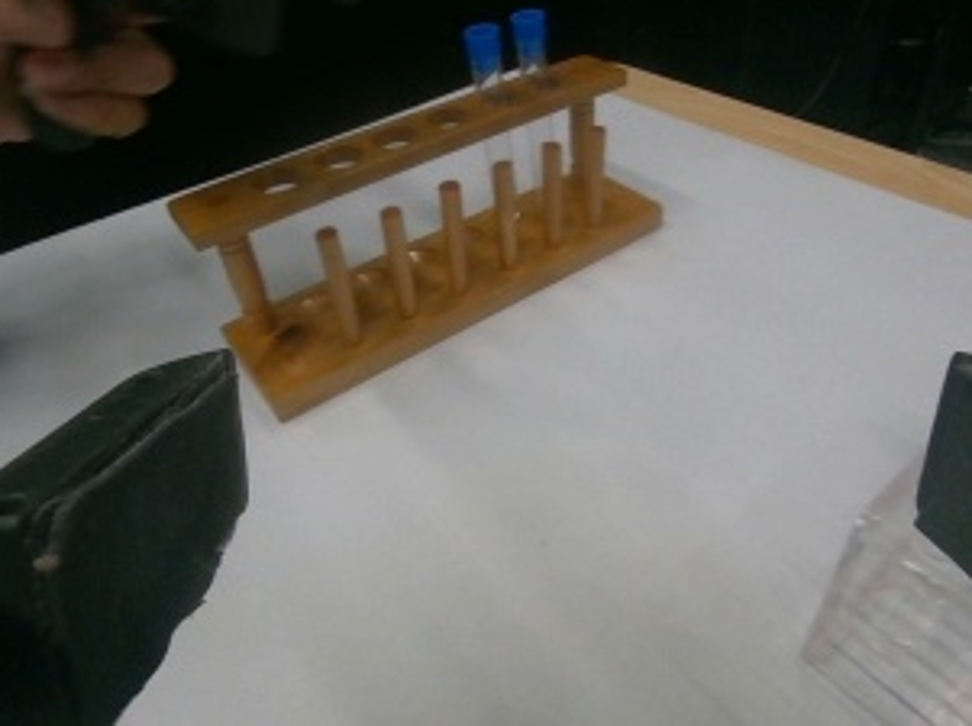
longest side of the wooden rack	7.9 in
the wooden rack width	4.2 in
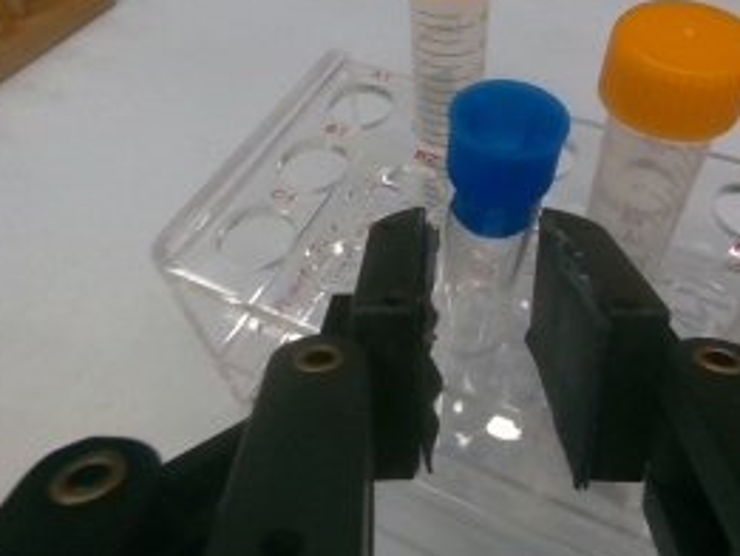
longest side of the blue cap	0.7 in
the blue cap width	0.5 in
